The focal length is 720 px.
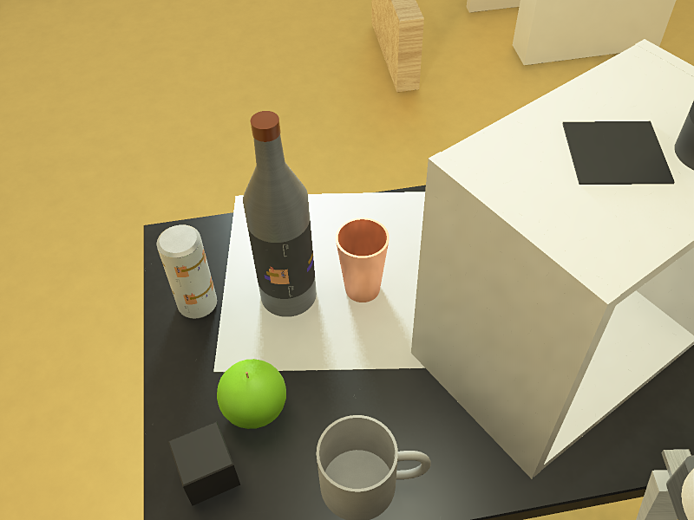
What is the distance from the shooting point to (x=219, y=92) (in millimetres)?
2549

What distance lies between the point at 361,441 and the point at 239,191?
1515mm

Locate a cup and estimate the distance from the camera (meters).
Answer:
[361, 268], 0.901 meters

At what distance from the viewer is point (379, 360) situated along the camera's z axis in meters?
0.912

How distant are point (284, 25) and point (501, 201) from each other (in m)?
2.379

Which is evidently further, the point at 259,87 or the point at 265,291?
the point at 259,87

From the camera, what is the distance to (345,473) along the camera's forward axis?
813 mm

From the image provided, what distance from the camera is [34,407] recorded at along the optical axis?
5.790 ft

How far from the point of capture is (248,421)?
0.813 m

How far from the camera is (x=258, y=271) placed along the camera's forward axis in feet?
2.971

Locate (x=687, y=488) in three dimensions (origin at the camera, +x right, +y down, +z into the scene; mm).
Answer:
(230, 155, 488)

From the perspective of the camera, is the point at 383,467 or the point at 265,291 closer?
the point at 383,467

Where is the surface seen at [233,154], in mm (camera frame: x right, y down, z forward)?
(-367, -342, 2338)

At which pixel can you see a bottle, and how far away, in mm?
(278,224), 818 mm

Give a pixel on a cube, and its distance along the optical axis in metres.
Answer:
(204, 464), 0.768 metres

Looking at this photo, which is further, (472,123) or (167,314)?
(472,123)

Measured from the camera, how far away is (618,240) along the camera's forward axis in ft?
1.952

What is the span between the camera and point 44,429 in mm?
1727

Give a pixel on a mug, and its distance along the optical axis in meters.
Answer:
[361, 465], 0.819 meters

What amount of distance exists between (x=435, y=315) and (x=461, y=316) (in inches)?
2.09

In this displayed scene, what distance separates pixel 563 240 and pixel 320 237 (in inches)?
19.70
